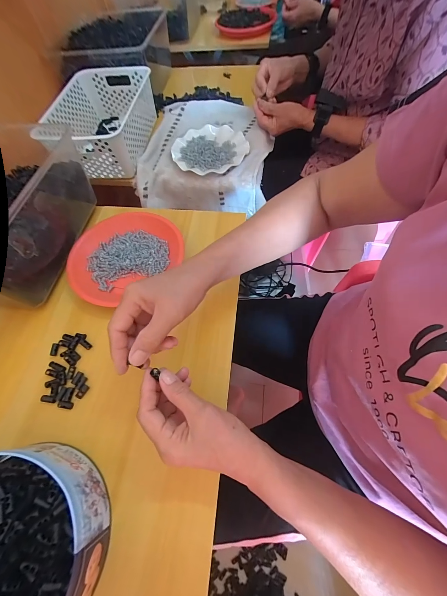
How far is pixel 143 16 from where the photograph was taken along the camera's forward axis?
2.665ft

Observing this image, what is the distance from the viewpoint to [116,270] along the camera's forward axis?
0.431 metres

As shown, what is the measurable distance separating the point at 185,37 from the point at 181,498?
1.433 metres

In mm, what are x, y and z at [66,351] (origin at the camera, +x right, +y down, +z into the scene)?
(-235, 81, 371)

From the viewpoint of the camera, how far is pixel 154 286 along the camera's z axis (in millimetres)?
258

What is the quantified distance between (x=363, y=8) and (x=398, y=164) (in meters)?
0.528

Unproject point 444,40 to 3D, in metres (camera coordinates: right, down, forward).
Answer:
(0.354, -0.413, 0.397)

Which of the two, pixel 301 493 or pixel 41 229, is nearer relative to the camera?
pixel 301 493

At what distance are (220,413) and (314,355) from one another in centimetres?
23.5

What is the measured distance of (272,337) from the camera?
1.654 ft

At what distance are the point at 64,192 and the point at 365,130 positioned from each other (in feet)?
2.091

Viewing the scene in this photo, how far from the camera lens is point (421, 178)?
21.8cm

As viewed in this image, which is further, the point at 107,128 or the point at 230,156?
the point at 107,128

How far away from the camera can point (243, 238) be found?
1.001ft

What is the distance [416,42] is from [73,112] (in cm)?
75.6

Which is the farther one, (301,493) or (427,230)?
(301,493)

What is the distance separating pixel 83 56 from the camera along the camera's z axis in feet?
2.205

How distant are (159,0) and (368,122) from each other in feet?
4.946

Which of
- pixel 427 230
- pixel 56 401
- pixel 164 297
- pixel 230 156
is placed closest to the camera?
pixel 427 230

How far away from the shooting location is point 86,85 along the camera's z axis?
67.0cm

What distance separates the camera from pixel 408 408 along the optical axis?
19.0 cm

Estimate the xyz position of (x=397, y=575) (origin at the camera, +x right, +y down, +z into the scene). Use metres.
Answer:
(0.140, 0.224, 0.200)

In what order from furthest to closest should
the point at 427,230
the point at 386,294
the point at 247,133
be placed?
the point at 247,133
the point at 386,294
the point at 427,230
